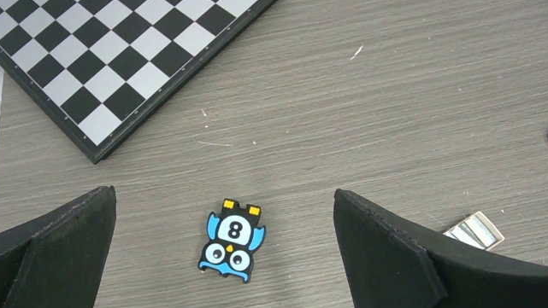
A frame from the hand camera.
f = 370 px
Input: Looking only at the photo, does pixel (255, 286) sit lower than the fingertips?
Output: Yes.
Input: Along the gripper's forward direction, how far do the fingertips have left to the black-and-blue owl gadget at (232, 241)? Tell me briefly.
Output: About 6.9 cm.
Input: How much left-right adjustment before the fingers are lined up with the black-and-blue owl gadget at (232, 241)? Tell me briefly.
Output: Best guess: 0.5 cm to the right.
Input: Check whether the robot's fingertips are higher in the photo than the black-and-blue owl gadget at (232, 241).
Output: Yes.
